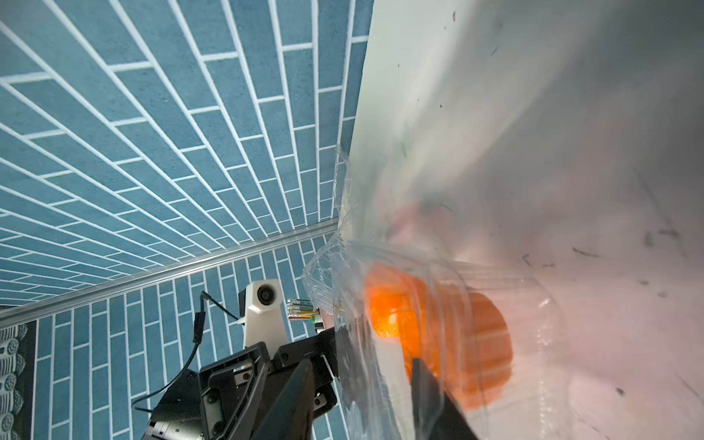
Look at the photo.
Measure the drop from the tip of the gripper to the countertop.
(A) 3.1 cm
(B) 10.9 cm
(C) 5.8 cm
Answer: B
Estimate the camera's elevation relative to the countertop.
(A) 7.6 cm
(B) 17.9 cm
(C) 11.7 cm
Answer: C
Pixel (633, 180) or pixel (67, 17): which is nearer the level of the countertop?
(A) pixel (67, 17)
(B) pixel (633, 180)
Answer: B
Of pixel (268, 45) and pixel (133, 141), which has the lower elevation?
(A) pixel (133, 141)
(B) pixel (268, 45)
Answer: B
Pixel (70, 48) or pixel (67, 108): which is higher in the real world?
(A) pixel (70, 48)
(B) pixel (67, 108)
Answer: B
